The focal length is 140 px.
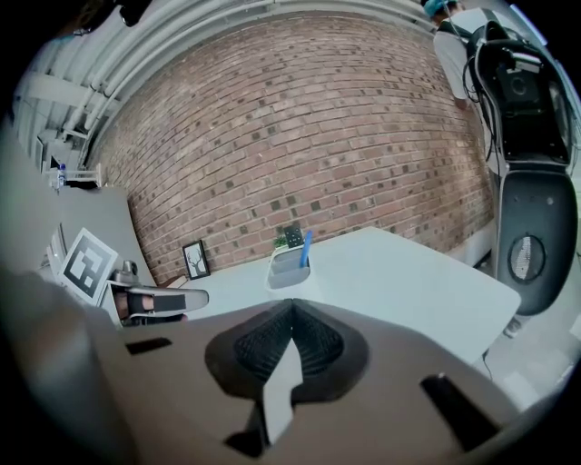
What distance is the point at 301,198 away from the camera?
0.638 m

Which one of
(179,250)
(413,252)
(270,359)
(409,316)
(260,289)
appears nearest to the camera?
(270,359)

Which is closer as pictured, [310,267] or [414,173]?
[310,267]

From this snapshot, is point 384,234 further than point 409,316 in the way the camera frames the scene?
Yes

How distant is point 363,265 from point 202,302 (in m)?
0.373

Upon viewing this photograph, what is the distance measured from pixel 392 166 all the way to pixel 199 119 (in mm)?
1094

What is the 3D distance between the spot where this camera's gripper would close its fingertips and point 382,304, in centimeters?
21.2

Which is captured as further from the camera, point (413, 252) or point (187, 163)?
point (187, 163)

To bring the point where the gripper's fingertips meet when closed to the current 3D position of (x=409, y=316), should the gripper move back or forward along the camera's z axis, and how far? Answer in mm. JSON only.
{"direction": "forward", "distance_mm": 51}

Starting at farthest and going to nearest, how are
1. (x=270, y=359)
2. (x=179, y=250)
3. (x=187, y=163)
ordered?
(x=179, y=250) > (x=187, y=163) > (x=270, y=359)

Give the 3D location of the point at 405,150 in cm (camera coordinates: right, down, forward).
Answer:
(62.0, -45.5, 56.4)

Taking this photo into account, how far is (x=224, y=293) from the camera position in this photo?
44.0cm

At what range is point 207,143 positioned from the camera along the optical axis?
0.585 meters

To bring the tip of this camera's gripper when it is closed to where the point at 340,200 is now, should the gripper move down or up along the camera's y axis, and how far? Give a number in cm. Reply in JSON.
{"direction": "up", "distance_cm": 20.9}

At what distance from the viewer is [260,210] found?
0.653 metres

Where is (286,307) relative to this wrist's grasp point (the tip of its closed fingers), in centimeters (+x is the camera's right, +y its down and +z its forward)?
(0.2, 0.4, -1.1)

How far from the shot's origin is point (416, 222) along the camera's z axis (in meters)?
0.642

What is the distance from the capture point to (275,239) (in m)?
0.680

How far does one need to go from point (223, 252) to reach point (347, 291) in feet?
2.153

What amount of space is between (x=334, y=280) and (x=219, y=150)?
775 millimetres

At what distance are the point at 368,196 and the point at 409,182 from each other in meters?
0.290

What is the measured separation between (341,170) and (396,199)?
34.1 centimetres

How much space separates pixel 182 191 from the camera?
0.638 m

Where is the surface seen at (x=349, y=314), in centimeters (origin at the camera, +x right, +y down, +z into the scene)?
(3.6, 5.2, 7.6)

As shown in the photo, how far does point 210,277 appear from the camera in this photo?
64.9 centimetres

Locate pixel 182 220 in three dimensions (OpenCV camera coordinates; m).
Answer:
(-0.649, -0.072, 0.672)

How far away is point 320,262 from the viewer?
463 millimetres
